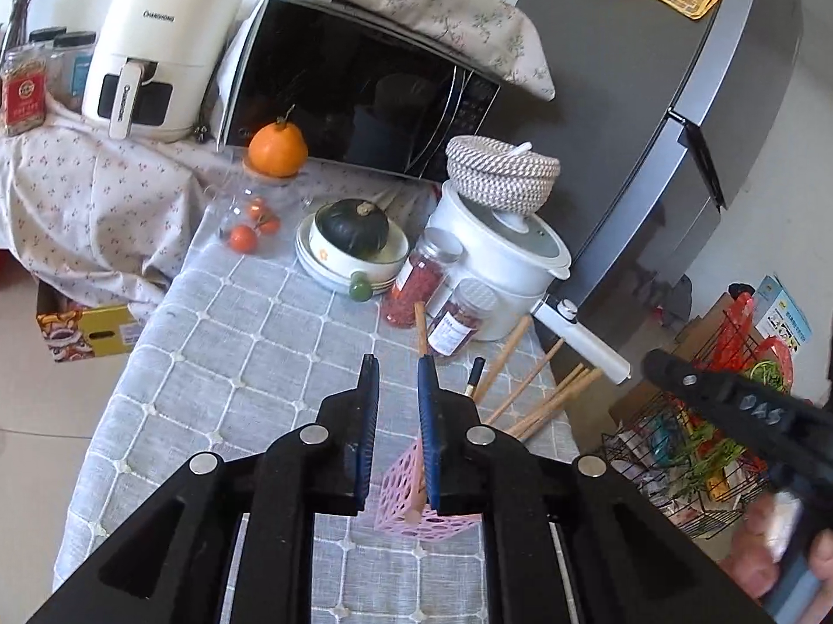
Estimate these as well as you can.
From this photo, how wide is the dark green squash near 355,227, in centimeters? 10.6 cm
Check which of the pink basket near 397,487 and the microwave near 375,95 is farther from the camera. The microwave
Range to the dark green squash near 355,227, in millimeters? 501 mm
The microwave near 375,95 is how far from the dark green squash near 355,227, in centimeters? 22.7 cm
